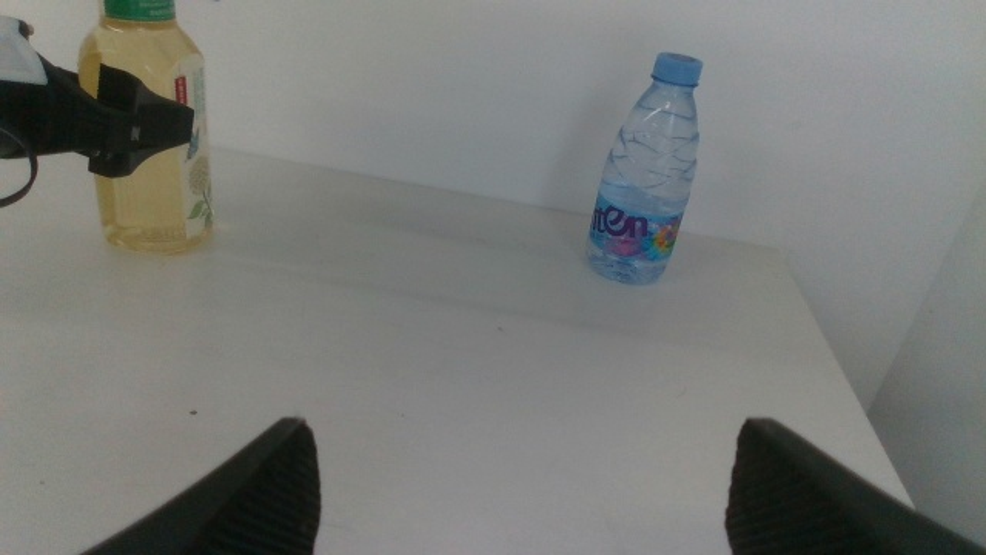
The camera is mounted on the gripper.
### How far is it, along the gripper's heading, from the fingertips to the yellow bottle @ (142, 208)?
0.35 m.

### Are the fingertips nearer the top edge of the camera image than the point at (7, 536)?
Yes.

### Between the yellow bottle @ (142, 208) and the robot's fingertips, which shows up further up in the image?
The yellow bottle @ (142, 208).

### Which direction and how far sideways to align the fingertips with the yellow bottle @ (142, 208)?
Left 0.24 m.

